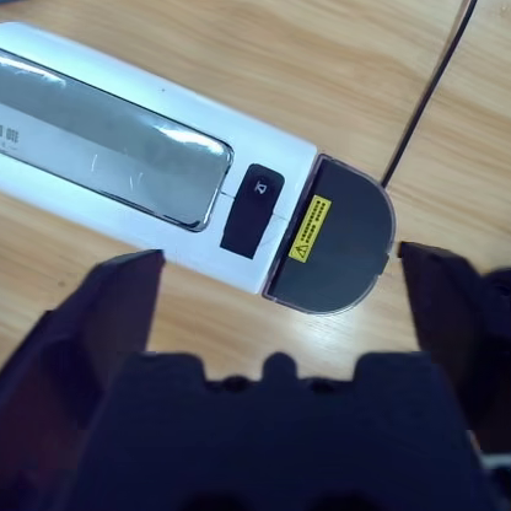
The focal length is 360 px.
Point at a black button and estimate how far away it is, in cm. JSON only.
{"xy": [256, 198], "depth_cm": 18.9}
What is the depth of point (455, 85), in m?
0.396
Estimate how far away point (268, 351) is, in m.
0.427
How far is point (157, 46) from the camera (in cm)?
38.8
